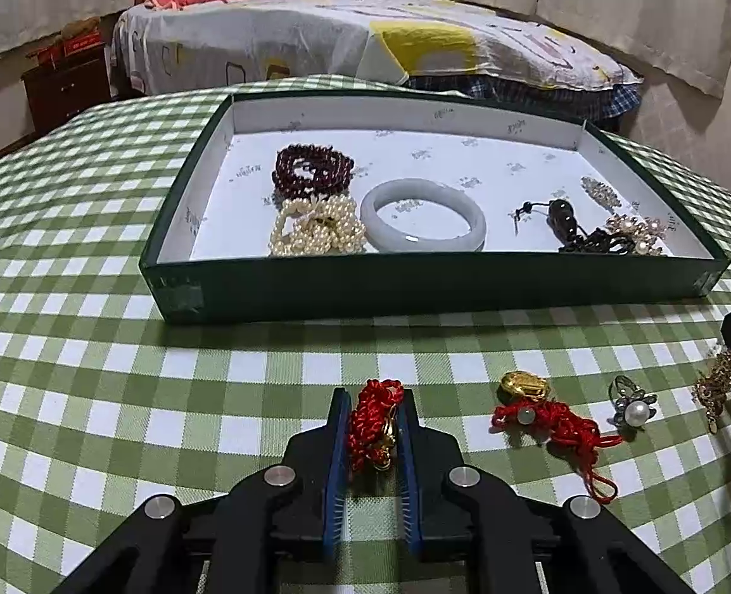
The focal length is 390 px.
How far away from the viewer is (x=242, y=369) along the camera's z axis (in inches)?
5.64

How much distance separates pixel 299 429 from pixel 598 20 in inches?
71.97

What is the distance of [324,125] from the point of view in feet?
0.98

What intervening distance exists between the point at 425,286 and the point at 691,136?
176.9cm

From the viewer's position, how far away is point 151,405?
0.418 feet

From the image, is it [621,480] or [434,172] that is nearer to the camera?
[621,480]

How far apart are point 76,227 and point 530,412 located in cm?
27.1

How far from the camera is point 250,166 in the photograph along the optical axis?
0.25 meters

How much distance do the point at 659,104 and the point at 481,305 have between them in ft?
5.71

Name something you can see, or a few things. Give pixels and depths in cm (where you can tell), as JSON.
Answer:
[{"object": "red knotted cord charm", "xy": [374, 426]}, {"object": "green checked tablecloth", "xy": [57, 379], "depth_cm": 12.8}, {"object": "pearl ring", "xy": [635, 408]}, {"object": "green tray", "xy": [438, 280], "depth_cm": 15.3}, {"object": "pale bangle", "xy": [423, 214]}]

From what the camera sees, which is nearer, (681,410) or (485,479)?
(485,479)

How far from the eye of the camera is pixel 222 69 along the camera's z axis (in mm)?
749

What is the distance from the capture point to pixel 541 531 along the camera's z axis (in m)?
0.06

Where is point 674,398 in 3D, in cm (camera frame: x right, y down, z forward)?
(15.0, 4.9, 14.2)

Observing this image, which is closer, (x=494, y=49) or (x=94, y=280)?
(x=94, y=280)

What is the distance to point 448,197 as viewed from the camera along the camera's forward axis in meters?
0.23

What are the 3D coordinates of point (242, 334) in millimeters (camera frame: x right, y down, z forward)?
(-50, 15, 155)

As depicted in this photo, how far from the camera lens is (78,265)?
6.96 inches
